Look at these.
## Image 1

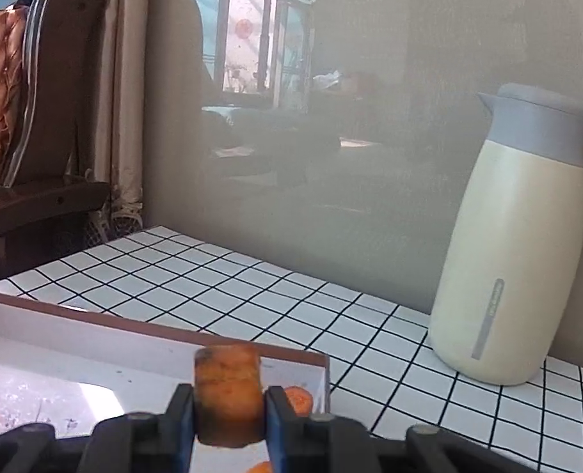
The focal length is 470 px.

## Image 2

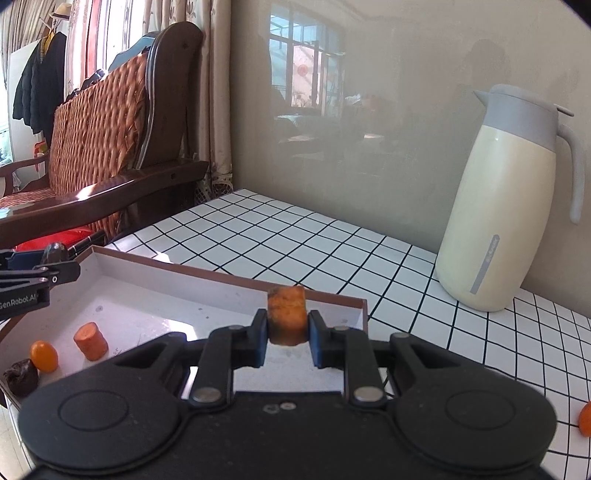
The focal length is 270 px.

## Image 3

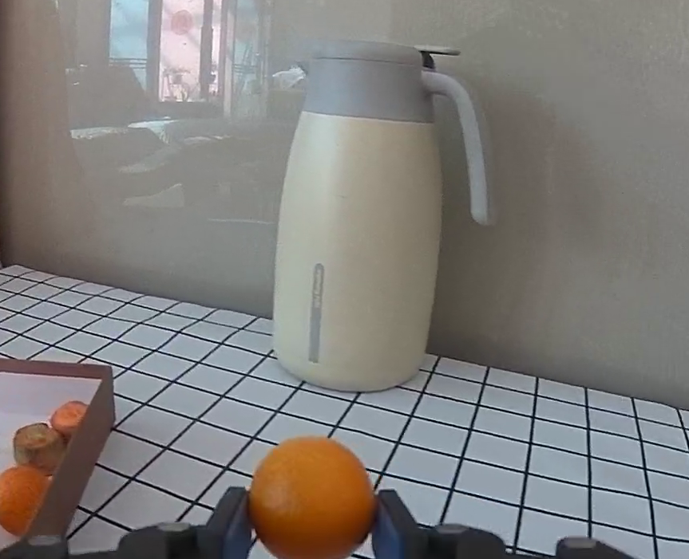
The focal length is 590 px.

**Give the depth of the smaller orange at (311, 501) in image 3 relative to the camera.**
12.7 cm

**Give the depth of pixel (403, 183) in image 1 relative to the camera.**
56.2 cm

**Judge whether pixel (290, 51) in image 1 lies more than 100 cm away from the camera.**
nope

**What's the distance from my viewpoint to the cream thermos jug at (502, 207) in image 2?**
23.0 cm

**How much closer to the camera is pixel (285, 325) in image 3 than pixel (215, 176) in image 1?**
20.4 cm

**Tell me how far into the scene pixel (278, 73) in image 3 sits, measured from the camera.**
56.9 cm

